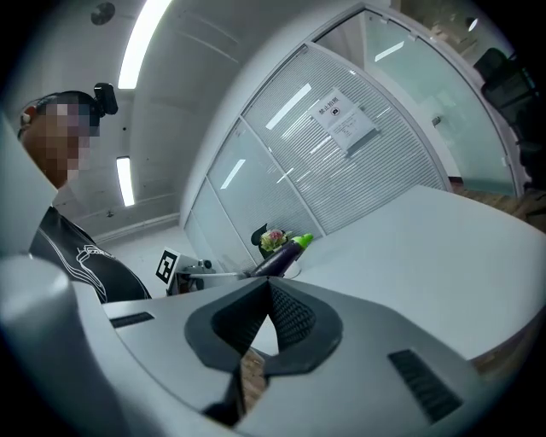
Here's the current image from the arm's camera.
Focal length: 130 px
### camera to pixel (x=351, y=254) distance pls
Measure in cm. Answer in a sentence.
The estimated depth of pixel (x=351, y=254) from the camera is 56.2 centimeters.

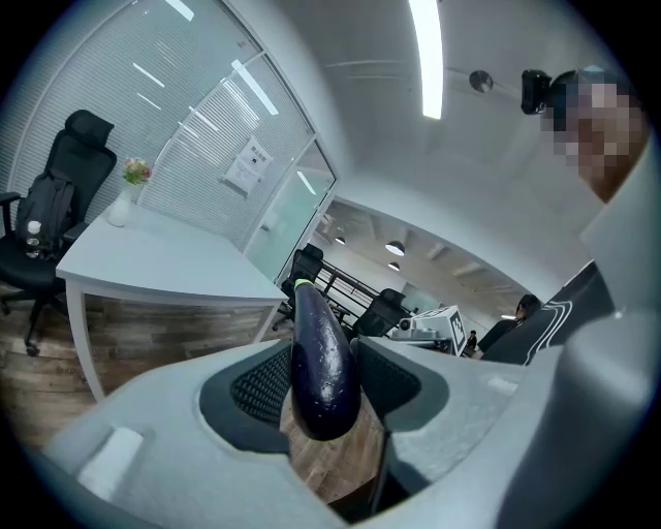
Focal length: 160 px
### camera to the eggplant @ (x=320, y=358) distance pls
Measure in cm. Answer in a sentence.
The estimated depth of the eggplant @ (x=320, y=358) from the camera is 8.6 centimeters.

